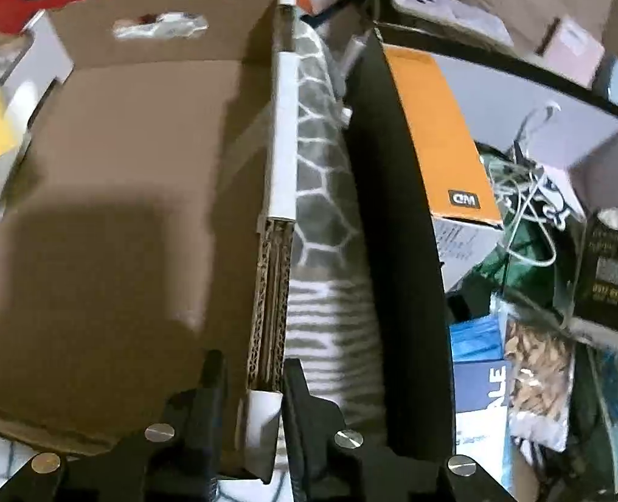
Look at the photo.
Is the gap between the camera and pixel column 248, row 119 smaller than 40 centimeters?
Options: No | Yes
Yes
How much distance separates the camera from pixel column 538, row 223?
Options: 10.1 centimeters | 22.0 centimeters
22.0 centimeters
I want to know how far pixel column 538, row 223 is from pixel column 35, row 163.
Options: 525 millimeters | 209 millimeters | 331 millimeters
331 millimeters
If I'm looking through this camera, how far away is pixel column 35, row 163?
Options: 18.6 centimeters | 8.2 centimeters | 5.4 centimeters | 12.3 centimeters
18.6 centimeters
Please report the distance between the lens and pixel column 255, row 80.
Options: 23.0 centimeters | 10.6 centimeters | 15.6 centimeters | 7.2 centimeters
23.0 centimeters
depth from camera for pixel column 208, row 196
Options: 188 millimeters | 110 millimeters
188 millimeters
